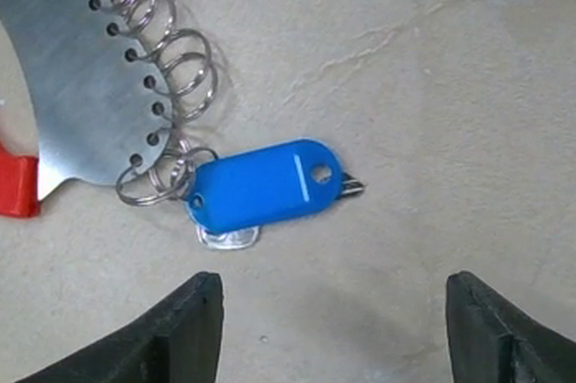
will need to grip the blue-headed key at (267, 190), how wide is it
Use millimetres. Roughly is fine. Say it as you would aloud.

Twenty-two millimetres.

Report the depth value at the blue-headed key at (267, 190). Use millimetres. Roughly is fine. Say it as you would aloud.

One hundred ninety-two millimetres.

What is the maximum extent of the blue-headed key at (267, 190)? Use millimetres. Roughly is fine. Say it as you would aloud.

Fifty millimetres.

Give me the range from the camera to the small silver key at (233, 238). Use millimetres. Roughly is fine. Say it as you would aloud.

One hundred ninety-nine millimetres.

